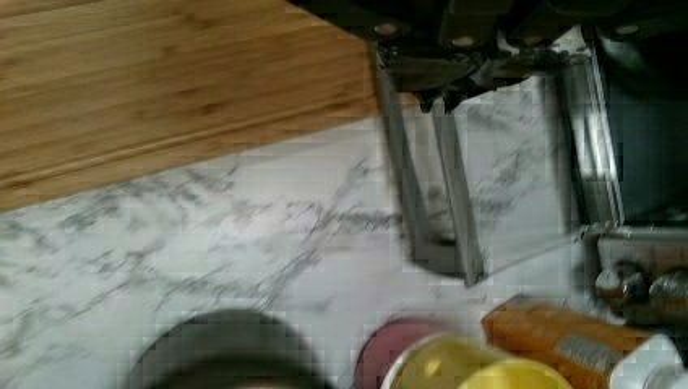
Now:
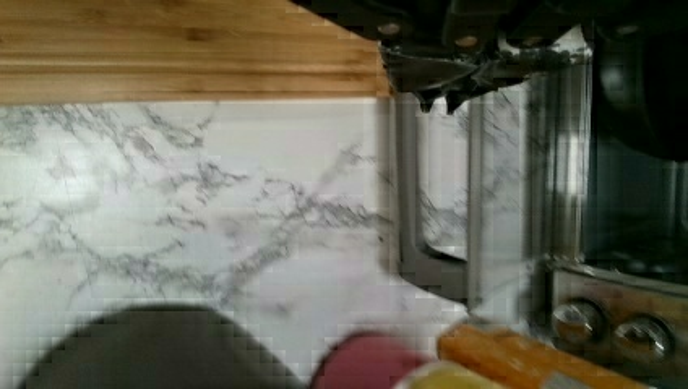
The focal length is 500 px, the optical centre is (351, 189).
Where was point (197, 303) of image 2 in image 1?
[247, 309]
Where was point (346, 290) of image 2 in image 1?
[377, 284]
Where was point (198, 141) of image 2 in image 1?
[229, 185]
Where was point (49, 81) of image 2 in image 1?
[115, 166]
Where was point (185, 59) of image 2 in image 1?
[202, 128]
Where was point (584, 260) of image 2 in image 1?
[623, 222]
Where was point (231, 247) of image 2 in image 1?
[268, 261]
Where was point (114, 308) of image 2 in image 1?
[186, 318]
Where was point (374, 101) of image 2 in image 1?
[369, 120]
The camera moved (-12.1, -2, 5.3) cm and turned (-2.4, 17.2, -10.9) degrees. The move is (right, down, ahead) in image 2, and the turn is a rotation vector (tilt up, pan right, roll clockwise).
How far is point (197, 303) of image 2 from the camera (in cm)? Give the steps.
In image 1: (247, 309)
Lens distortion: small
Corrected for the turn = (247, 309) rotated by (2.4, -17.2, 10.9) degrees = (55, 261)
Disparity in x = 55 - 197 = -142 px
Pixels from centre = 55 - 351 = -296 px
Depth = (focal length × move right - pixels from centre × move ahead) / disparity = (500 × (-12.1) - (-296) × 5.3) / (-142) = (-6050 - (-1568.8)) / (-142) = -4481.2 / (-142) = 31.6 cm
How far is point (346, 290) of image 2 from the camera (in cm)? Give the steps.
In image 1: (377, 284)
Lens distortion: small
Corrected for the turn = (377, 284) rotated by (2.4, -17.2, 10.9) degrees = (208, 254)
Disparity in x = 208 - 346 = -138 px
Pixels from centre = 208 - 351 = -143 px
Depth = (focal length × move right - pixels from centre × move ahead) / disparity = (500 × (-12.1) - (-143) × 5.3) / (-138) = (-6050 - (-757.9)) / (-138) = -5292.1 / (-138) = 38.3 cm
